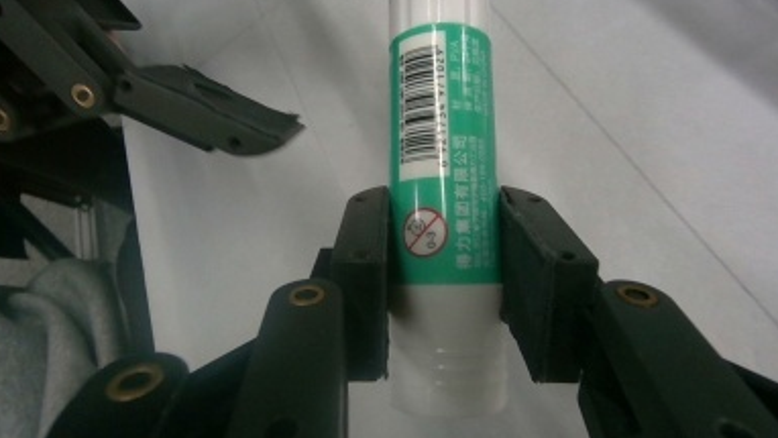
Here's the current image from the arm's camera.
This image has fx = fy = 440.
[INFO] the glue stick seen at column 449, row 365 to the barcode seen at column 422, row 80 straight line (centimeters): 5
[INFO] lens-to-barcode seen at column 422, row 80 distance (centimeters): 8
[INFO] the glue stick seen at column 449, row 365 observed depth (centimeters): 8
